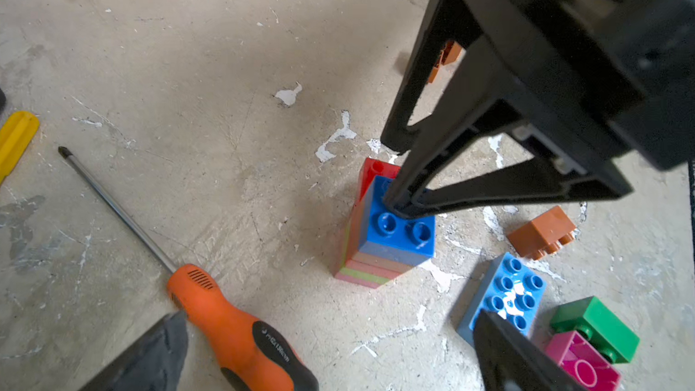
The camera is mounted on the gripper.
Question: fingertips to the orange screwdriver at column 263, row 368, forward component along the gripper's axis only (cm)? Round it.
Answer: Something like 3cm.

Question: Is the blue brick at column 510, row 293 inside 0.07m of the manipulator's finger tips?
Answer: No

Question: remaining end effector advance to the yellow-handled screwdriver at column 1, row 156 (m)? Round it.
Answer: About 0.14m, forward only.

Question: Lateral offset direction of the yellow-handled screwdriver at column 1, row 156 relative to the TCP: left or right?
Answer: Should be left.

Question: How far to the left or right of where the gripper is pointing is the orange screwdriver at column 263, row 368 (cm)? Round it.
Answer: Close to 4cm left.

